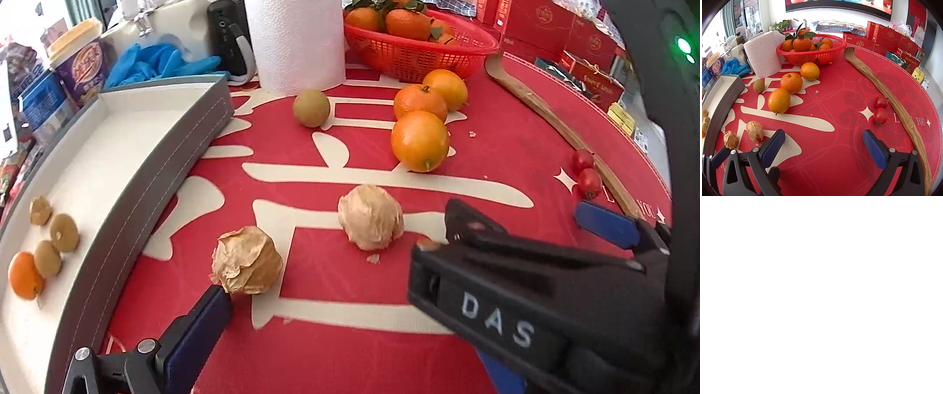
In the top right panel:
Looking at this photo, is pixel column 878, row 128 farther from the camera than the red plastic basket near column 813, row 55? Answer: No.
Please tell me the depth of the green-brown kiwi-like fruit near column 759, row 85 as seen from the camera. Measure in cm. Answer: Around 14.4 centimeters.
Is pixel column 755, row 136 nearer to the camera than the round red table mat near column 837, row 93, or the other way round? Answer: Pixel column 755, row 136.
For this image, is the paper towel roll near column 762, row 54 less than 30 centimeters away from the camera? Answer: Yes.
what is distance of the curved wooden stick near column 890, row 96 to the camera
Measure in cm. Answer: Around 14.2 centimeters.
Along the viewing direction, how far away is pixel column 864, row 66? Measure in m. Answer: Around 0.195 meters.
